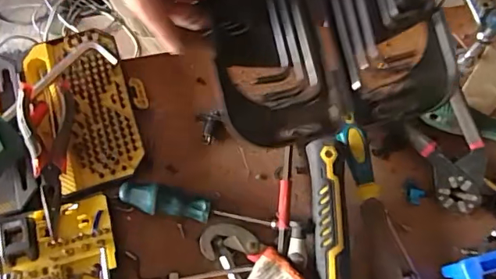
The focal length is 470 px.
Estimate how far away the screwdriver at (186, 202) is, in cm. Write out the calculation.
Edge pixels: (117, 196), (274, 221)
Actual size parallel to the image plane: about 15.7 cm
Apparent size = sqrt((274 - 117)^2 + (221 - 196)^2) = 159 px
Distance = focal length * actual size / apparent size = 470 * 15.7 / 159 = 46.4 cm
